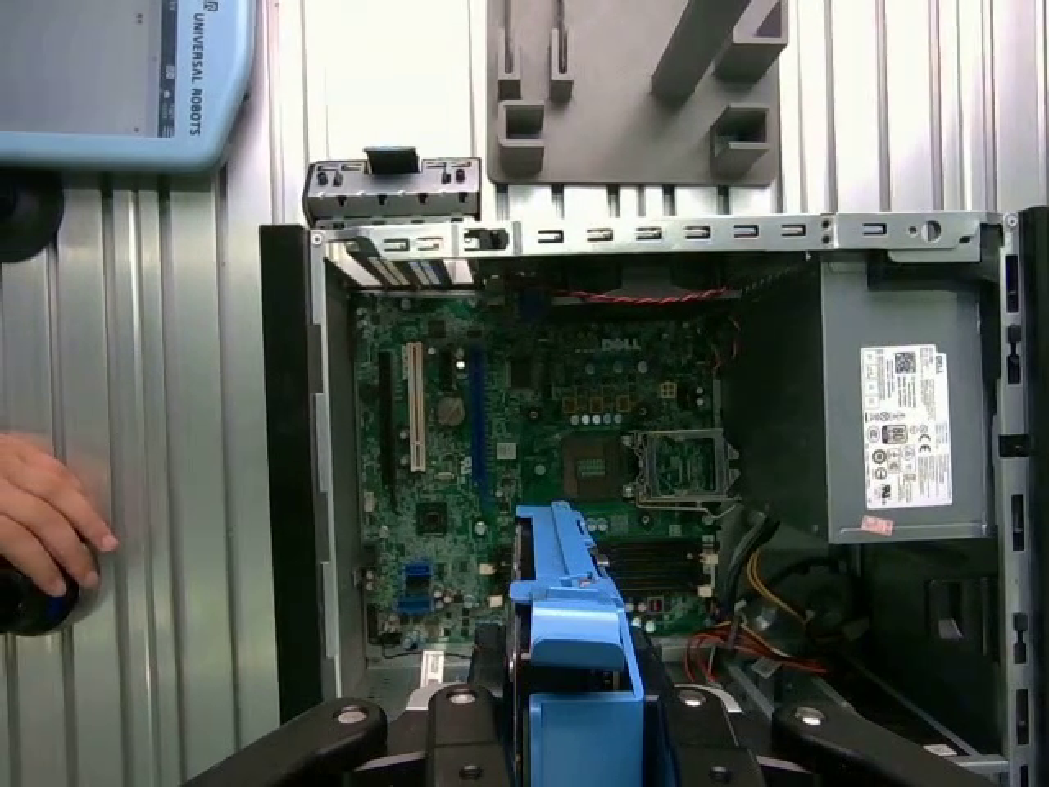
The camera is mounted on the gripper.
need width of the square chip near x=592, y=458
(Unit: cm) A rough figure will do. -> Around 4 centimeters
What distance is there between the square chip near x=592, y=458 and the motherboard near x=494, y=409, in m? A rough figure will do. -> Around 0.08 meters
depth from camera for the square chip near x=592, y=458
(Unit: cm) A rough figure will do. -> Around 44 centimeters
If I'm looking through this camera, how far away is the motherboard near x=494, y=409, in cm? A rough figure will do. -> Around 44 centimeters
